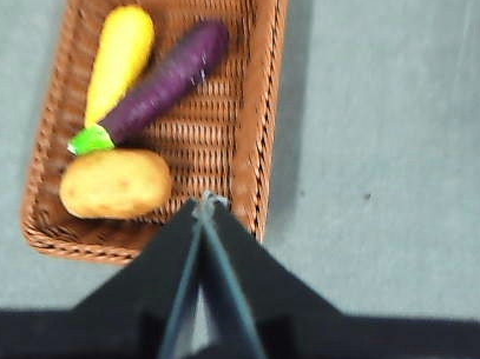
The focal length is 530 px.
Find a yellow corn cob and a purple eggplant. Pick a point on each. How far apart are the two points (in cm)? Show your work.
Yellow corn cob: pixel (118, 57), depth ≈ 45.3 cm
Purple eggplant: pixel (164, 82), depth ≈ 43.0 cm
Gap in the image plane ≈ 4.7 cm
Depth gap = 45.3 − 43.0 = 2.3 cm
Straight-line distance = √(gap in the image plane² + depth gap²) = √(4.7² + 2.3²) = 5.2 cm
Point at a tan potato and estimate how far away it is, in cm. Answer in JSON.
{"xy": [116, 184], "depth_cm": 40.9}
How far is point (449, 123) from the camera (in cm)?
44.8
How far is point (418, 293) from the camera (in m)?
0.415
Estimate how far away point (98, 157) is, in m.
0.421
